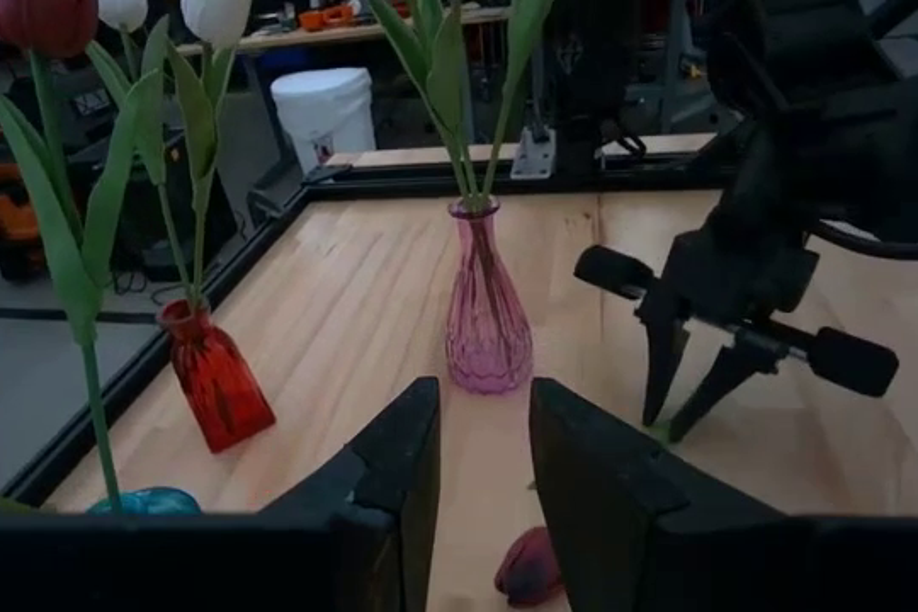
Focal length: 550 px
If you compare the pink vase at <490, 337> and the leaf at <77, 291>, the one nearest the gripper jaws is the leaf.
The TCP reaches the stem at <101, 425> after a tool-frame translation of 16.2 cm to the left, 7.5 cm down and 11.3 cm forward.
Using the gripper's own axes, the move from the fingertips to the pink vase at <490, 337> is 2.4 cm to the right, 10.0 cm down and 27.5 cm forward.
